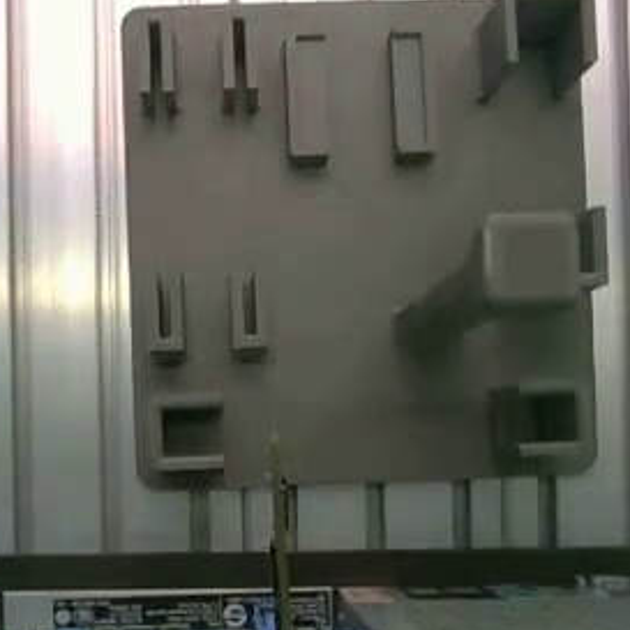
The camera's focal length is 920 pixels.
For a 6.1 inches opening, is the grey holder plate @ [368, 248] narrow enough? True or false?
False.

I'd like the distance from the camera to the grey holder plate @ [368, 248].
The camera is 16.0 inches from the grey holder plate @ [368, 248].

